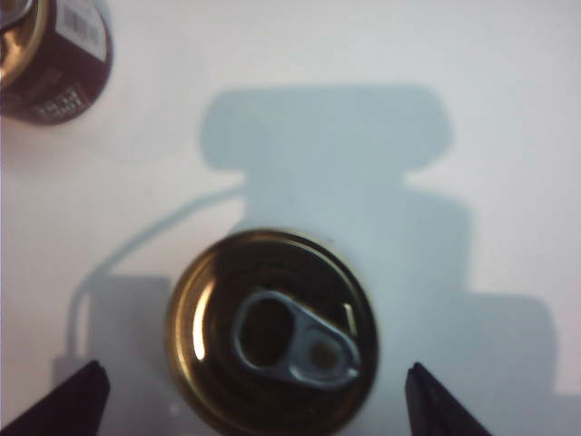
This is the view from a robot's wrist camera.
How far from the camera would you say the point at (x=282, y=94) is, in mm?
142 mm.

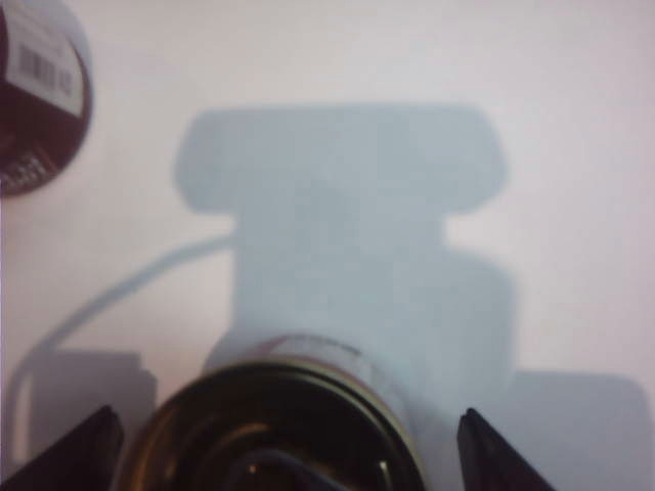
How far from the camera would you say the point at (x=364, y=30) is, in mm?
121 mm.

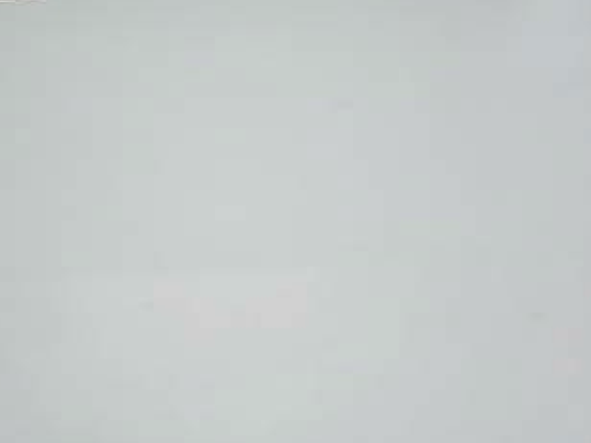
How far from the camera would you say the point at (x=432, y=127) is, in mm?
455 mm.

